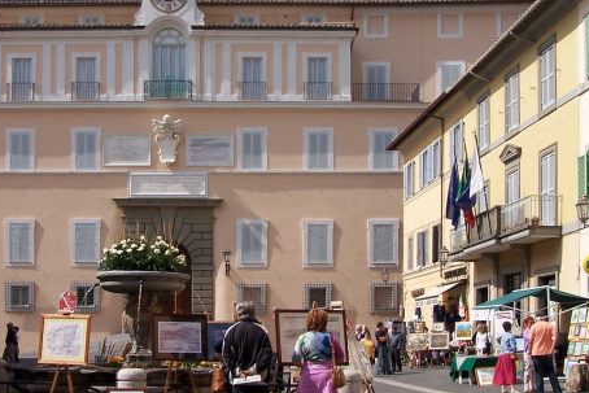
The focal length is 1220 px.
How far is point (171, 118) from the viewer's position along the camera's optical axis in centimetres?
5328

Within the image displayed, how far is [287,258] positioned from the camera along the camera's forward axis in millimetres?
52840

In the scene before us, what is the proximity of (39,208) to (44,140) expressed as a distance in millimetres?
3024

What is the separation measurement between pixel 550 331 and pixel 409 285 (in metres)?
27.1

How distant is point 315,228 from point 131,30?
12160 mm

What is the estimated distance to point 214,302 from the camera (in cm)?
5224

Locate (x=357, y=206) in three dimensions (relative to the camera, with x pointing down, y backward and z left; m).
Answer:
(0.45, -53.28, -2.75)

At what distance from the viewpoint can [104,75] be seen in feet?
178

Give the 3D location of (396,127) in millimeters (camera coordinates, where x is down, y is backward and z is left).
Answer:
(-3058, -54141, -4526)

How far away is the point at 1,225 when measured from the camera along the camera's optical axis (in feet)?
172

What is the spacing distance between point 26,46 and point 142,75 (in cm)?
537

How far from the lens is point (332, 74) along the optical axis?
54.3 metres

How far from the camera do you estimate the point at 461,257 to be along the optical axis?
3792 cm

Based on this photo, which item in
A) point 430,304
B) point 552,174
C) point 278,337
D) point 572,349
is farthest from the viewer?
point 430,304

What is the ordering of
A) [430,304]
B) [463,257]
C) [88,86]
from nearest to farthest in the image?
[463,257]
[430,304]
[88,86]

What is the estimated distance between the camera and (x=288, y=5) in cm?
5777

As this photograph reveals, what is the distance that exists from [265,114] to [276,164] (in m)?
2.27

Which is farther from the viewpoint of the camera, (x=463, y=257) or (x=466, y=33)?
(x=466, y=33)

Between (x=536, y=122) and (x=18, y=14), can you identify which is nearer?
(x=536, y=122)

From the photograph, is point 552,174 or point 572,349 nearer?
point 572,349

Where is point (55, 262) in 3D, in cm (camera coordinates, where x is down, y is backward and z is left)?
(286, -5233, 1033)

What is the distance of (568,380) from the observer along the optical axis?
78.0 ft

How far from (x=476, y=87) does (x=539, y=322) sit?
16307mm
